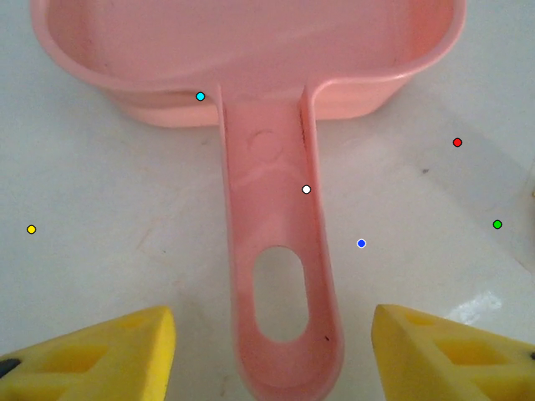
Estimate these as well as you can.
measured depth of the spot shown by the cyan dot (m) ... 0.098
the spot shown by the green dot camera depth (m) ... 0.123
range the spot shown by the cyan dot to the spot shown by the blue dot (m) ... 0.074
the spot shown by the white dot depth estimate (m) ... 0.100
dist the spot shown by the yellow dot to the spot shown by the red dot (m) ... 0.162
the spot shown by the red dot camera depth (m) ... 0.128
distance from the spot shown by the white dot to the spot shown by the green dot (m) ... 0.079
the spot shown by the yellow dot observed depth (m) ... 0.115
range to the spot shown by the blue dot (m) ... 0.119
